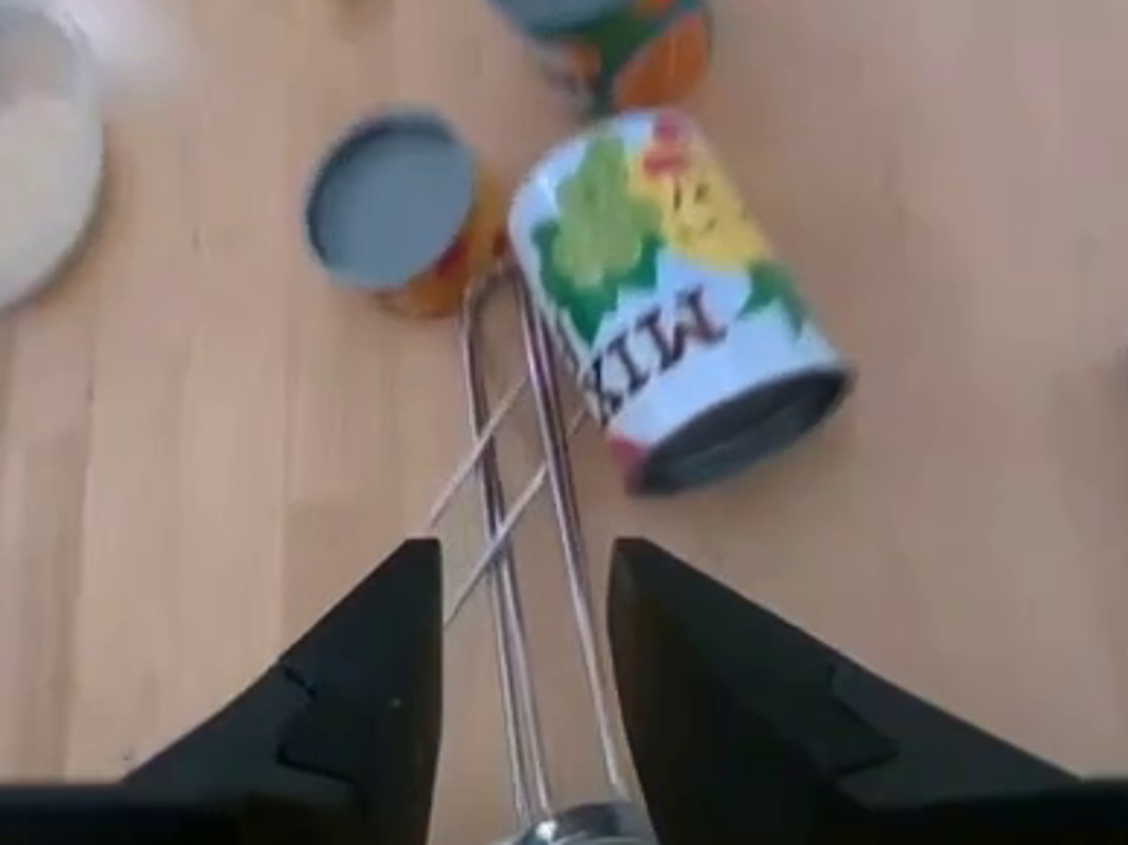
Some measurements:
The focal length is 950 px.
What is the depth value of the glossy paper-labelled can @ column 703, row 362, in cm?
22.2 cm
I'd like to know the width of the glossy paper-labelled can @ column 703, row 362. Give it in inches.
2.3 in
